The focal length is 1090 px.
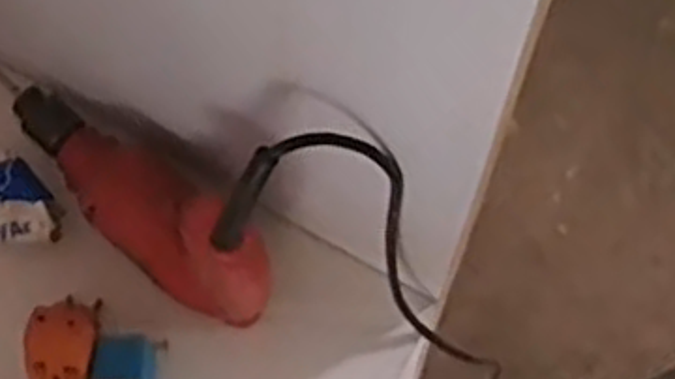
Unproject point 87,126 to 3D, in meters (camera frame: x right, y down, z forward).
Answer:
(-0.167, -0.042, 0.714)

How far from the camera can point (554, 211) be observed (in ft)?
5.27

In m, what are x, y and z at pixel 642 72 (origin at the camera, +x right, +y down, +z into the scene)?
(0.458, -0.178, 1.679)

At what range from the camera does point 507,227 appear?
5.192 ft

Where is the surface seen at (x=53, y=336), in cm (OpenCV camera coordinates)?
(-16.9, 8.8, 63.9)

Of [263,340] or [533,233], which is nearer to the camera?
[263,340]

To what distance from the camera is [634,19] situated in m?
1.69

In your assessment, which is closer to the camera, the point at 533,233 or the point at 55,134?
the point at 55,134

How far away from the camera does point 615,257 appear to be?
5.262 feet

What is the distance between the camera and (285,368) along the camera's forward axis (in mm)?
692

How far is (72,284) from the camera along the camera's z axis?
2.282 feet

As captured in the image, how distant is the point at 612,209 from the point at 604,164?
6.9cm

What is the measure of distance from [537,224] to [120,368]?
1.03m

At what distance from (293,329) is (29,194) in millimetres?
191

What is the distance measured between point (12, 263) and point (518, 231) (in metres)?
1.01

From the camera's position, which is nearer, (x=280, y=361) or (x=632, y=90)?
(x=280, y=361)

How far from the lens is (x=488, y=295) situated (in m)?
1.55

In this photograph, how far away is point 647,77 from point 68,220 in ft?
3.90

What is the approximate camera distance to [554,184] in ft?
5.33

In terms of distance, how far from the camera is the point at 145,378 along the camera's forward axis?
65.1 centimetres

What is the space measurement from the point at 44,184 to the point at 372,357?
23.9 cm
